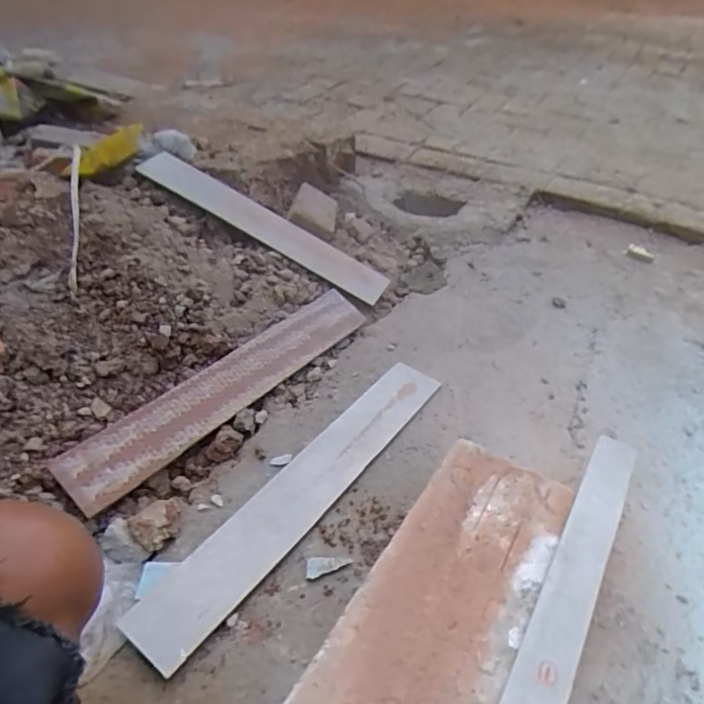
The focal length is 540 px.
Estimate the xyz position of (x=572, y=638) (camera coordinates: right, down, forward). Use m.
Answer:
(0.219, 0.284, 0.535)

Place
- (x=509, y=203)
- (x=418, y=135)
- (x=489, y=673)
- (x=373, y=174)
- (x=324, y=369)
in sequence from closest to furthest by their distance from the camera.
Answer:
(x=489, y=673), (x=324, y=369), (x=509, y=203), (x=373, y=174), (x=418, y=135)

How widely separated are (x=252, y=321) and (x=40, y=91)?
113.9 cm

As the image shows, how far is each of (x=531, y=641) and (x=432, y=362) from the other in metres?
0.55

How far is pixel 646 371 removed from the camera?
3.324 ft

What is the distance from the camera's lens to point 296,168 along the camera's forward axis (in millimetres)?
1512

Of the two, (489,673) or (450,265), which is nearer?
(489,673)

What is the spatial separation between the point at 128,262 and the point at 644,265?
115.6 cm

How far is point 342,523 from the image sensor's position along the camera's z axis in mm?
757

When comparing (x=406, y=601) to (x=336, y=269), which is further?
(x=336, y=269)

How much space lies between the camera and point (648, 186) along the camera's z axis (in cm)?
151.0

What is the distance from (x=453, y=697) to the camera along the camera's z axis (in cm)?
50.2

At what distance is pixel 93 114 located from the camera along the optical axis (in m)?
1.68

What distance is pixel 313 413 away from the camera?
92.6 centimetres

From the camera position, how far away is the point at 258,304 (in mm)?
1056

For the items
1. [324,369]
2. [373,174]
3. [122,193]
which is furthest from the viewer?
[373,174]

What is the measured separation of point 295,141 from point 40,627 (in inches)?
56.45

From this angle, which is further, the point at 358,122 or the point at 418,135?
the point at 358,122

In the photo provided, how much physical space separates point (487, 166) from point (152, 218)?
3.243 feet

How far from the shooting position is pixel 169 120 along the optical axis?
1.82m

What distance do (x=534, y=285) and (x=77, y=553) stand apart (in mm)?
1090

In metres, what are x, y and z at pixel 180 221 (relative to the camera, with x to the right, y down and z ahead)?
(-0.379, -0.288, 1.190)

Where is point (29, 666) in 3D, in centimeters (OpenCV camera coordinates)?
(-19.8, 19.4, 33.2)
